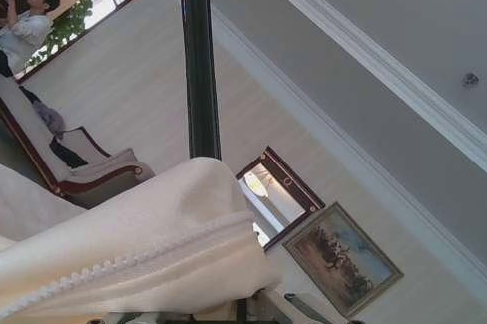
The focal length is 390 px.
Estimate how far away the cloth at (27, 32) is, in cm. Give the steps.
Physical span ≈ 49.2 cm
Edge pixels: (6, 54), (45, 15)
Span in pixels = √((45 - 6)² + (54 - 15)²) = 55 px
Distance = focal length · physical span / span in pixels = 390 · 49.2 / 55 = 348.9 cm
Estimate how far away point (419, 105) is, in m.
2.562
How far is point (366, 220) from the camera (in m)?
3.382
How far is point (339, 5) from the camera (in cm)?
269.4
